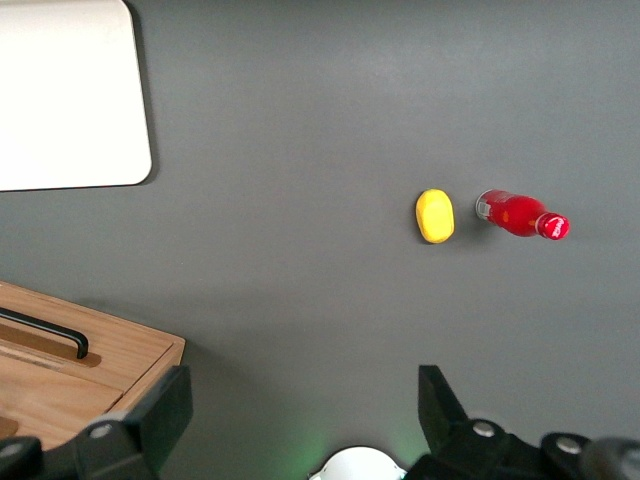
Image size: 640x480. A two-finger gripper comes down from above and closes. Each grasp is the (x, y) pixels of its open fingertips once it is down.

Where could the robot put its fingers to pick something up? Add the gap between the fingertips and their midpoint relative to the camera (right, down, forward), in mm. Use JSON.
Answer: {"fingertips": [[535, 252], [542, 194]], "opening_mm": 67, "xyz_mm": [246, -20, 439]}

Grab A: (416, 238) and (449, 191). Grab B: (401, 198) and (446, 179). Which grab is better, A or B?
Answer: A

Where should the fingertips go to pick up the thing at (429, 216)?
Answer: [[409, 218], [455, 211]]

